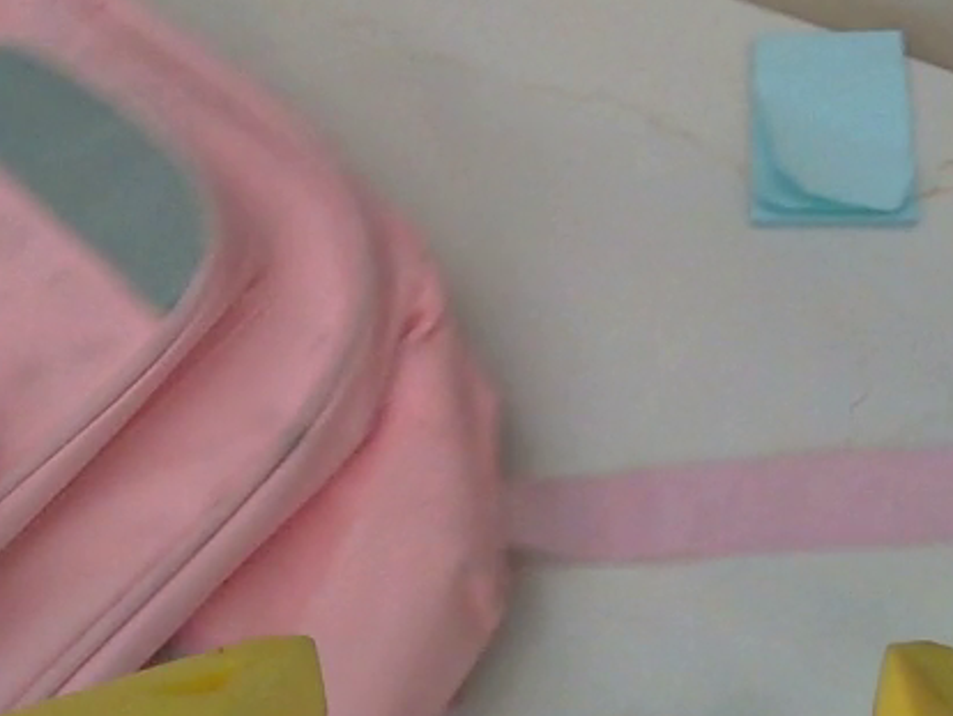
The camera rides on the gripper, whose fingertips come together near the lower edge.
where's the notepad @ 834,130 from the tool tip, lateral vertical and depth
(A) 3.0 inches to the right; 0.3 inches up; 9.0 inches forward
(B) 3.0 inches to the left; 0.3 inches up; 9.0 inches forward
=> A
Depth estimate for the bag @ 132,360, please.
(A) 5.7 inches
(B) 8.2 inches
(C) 3.9 inches
(D) 2.7 inches
=> B
The loose pink strap @ 868,498: left or right of the hand?
(A) right
(B) left
=> A
In which direction and by how much should the end effector translate sideways to align with the bag @ 132,360?
(A) 4.3 inches to the left
(B) 4.3 inches to the right
=> A
